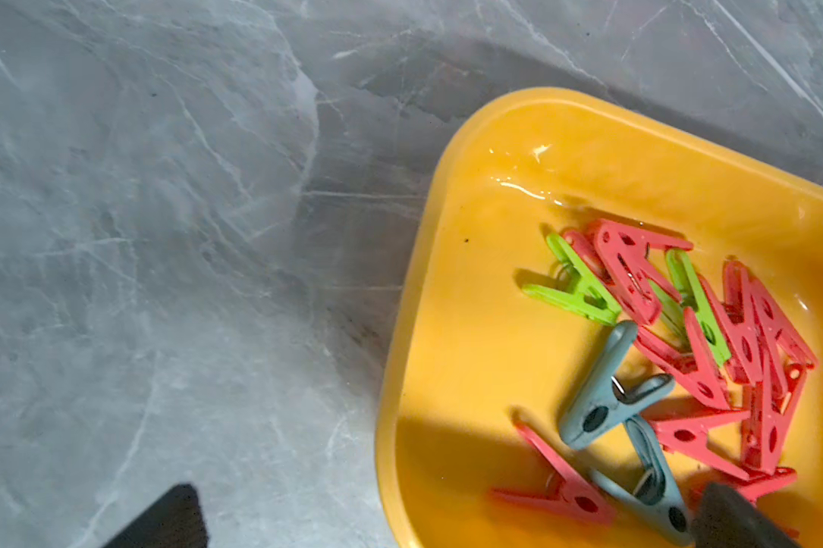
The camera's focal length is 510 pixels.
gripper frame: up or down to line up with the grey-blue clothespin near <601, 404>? Go down.
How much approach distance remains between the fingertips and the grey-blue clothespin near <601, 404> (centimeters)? The grey-blue clothespin near <601, 404>: 10.1 cm.
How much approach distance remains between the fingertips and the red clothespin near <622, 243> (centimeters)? The red clothespin near <622, 243>: 14.0 cm.
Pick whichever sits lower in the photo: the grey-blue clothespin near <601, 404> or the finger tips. The finger tips are lower in the photo.
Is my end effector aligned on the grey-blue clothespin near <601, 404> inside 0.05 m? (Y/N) N
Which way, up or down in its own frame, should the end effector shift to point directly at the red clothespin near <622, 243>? Shift down.
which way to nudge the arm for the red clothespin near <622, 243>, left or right Hmm, right.
